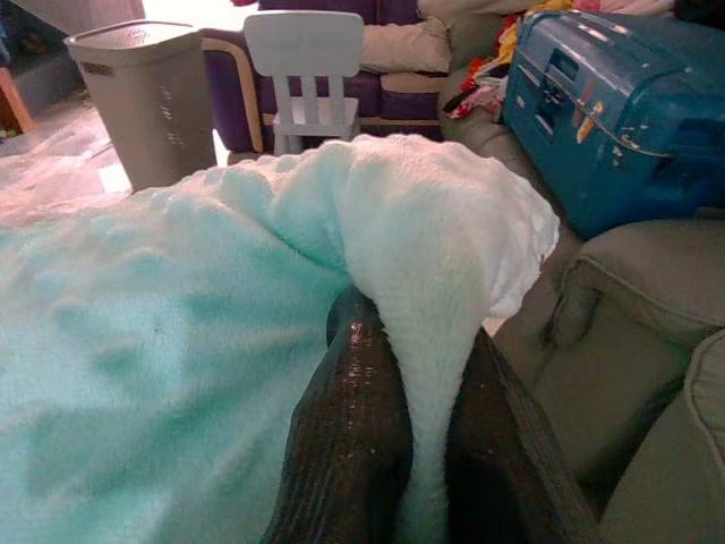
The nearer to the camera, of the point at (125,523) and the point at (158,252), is the point at (125,523).
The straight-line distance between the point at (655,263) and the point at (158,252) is 60.3 centimeters.
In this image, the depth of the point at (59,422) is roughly 8.5 centimeters.
